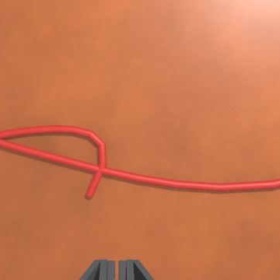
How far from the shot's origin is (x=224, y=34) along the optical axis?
1.325ft

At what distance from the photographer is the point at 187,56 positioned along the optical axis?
1.337 feet

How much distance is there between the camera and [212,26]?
1.325 ft

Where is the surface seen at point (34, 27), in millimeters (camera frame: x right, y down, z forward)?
(-90, -95, 415)

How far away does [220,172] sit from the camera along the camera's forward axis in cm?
41.5

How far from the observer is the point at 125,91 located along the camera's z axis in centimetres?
41.4

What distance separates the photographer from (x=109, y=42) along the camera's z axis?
1.349ft

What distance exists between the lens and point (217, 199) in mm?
417

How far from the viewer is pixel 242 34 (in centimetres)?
40.3

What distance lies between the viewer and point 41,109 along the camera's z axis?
16.58 inches

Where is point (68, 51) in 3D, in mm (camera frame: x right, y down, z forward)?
(-60, -74, 415)
